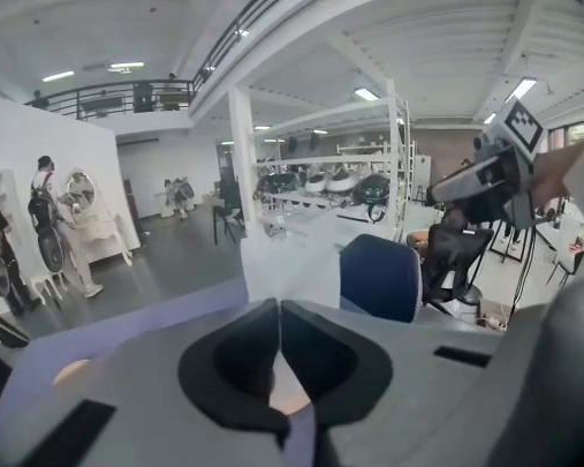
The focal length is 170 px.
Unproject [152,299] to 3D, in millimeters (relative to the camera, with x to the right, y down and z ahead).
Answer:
(-1412, 712, 1435)

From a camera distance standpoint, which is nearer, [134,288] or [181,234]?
[134,288]

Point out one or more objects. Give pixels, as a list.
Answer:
- tissue (283, 261)

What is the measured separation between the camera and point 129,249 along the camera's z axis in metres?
2.232

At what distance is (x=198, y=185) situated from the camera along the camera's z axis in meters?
4.969

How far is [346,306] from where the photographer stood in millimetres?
513

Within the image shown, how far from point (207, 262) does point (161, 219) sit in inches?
135.85

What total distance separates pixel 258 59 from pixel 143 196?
4.582 m

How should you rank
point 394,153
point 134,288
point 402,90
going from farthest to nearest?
point 402,90 > point 134,288 > point 394,153

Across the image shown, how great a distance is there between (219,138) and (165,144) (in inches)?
70.59

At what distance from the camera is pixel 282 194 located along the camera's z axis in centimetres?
220.8

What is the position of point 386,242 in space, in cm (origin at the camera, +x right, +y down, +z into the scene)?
(40.0, 4.4, 69.7)

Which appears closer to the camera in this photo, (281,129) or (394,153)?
(394,153)

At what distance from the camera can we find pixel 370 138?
5578 millimetres

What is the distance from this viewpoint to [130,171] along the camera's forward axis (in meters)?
3.333

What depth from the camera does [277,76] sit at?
89.57 inches

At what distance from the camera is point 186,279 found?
1774mm

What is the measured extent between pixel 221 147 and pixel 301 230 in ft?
15.648
